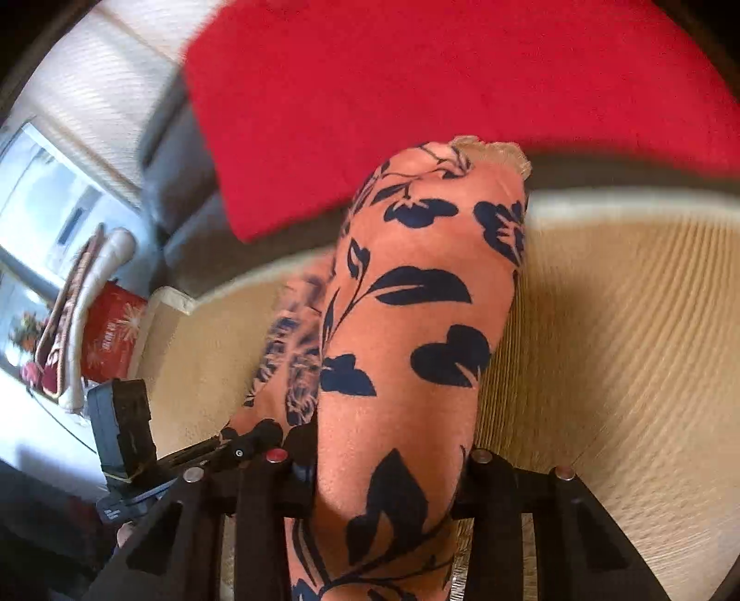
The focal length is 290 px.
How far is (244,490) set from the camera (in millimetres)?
63

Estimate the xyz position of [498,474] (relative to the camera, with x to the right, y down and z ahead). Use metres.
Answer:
(0.037, 0.045, 0.071)

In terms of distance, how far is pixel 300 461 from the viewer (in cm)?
8.0

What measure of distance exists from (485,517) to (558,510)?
22 millimetres

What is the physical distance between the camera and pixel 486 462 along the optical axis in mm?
77

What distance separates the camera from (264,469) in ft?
0.239

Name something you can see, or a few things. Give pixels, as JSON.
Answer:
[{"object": "window", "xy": [50, 198]}, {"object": "red box", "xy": [108, 340]}]

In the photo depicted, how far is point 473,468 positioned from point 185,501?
8.7cm

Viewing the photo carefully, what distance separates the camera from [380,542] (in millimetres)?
60

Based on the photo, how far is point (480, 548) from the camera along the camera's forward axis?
4.7 centimetres

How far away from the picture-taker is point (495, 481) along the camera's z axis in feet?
0.224

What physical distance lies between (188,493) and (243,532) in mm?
25

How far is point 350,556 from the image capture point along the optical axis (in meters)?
0.060

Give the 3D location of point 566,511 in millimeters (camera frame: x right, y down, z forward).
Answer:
(52, 51, 51)
